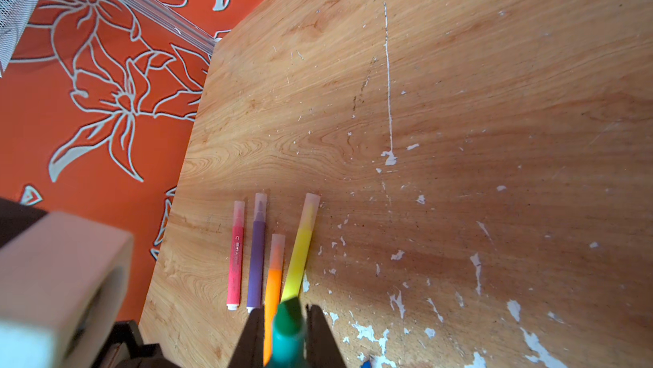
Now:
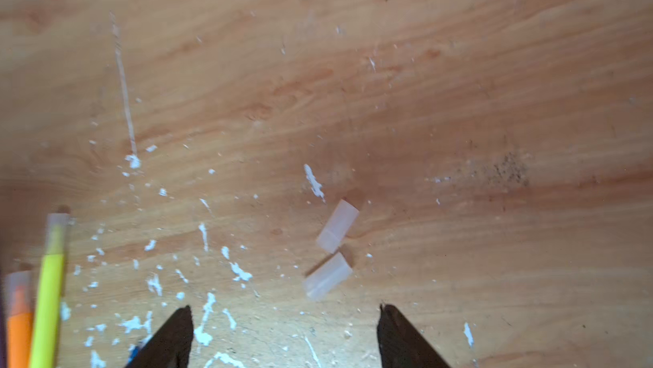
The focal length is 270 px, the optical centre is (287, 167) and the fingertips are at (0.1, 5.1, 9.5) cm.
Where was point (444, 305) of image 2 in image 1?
out of view
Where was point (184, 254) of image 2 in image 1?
[442, 284]
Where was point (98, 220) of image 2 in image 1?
[345, 210]
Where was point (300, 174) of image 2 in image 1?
out of view
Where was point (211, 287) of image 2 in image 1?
[481, 347]
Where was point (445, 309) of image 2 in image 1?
out of view
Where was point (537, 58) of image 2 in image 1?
out of view
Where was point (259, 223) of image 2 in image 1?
[595, 290]
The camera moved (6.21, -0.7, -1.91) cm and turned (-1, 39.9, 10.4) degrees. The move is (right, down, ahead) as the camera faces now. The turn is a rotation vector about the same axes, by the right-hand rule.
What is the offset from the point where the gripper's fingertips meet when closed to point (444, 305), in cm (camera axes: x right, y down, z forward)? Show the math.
Match in image 1: out of view, so can't triangulate
Depth by eye: about 18.3 cm
Right of the camera: about 10.7 cm
Down from the camera: about 8.7 cm
Offset = (right, down, depth) - fingertips = (10.7, 8.7, 18.3) - (0.1, 5.1, 9.5) = (10.6, 3.6, 8.8) cm
If I closed now, would that point be between the fingertips? no
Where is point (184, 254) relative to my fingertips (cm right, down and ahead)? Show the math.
Match in image 1: (442, 284)
Lens distortion: small
Corrected for the turn = (442, 284) rotated by (1, -39.9, -10.4) degrees = (255, 253)
Shift in x = 255 - 184 = 71 px
Pixels from centre = 255 - 287 = -32 px
Depth = (focal length * move right - pixels from centre * move ahead) / shift = (270 * 6.21 - (-32) * (-1.91)) / 71 = (1676.7 - 61.12) / 71 = 1615.58 / 71 = 22.8 cm
Right of the camera: about -8.7 cm
Down from the camera: about 6.8 cm
Offset = (right, down, depth) - fingertips = (-8.7, 6.8, 22.8) - (0.1, 5.1, 9.5) = (-8.8, 1.7, 13.3) cm
If I closed now, would that point be between the fingertips? no
